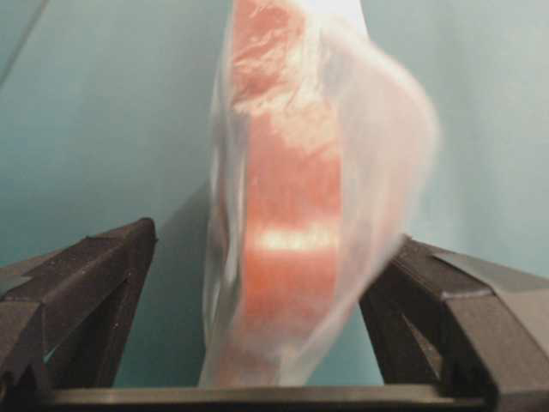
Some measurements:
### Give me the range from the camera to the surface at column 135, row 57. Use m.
0.278 meters.

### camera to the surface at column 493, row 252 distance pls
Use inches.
8.6 inches.

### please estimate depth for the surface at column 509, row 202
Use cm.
23.8 centimeters.

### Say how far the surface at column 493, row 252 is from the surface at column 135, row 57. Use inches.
7.6 inches.

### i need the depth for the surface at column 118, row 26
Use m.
0.293 meters.

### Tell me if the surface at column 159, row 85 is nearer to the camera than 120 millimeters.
No.

